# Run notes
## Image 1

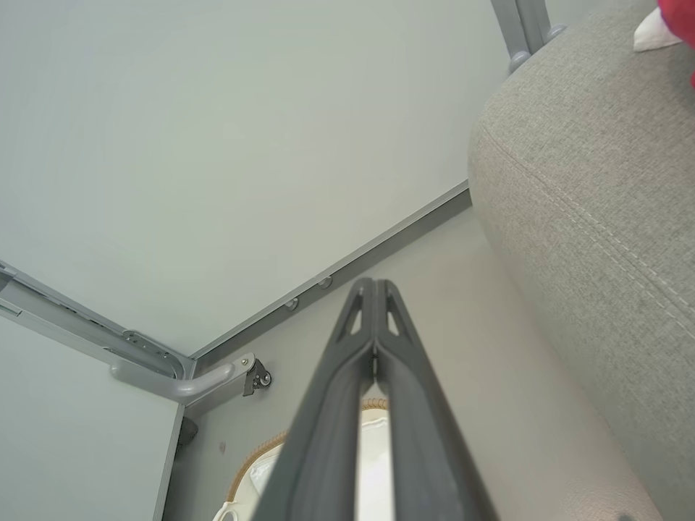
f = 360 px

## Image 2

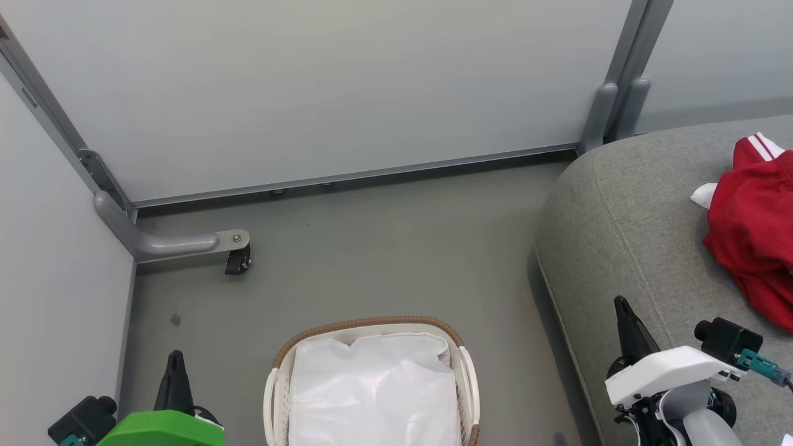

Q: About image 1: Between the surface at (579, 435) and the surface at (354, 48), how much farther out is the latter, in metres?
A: Along the depth axis, the surface at (354, 48) lies beyond the surface at (579, 435) by 0.121 metres.
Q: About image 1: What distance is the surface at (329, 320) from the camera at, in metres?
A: From the look of it, the surface at (329, 320) is 0.792 metres from the camera.
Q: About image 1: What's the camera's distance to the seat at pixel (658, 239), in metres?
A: The z-distance from the camera to the seat at pixel (658, 239) is 0.167 metres.
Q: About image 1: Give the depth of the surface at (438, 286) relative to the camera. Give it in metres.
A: The distance from the camera to the surface at (438, 286) is 0.662 metres.
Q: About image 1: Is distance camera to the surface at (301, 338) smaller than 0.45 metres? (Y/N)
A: N
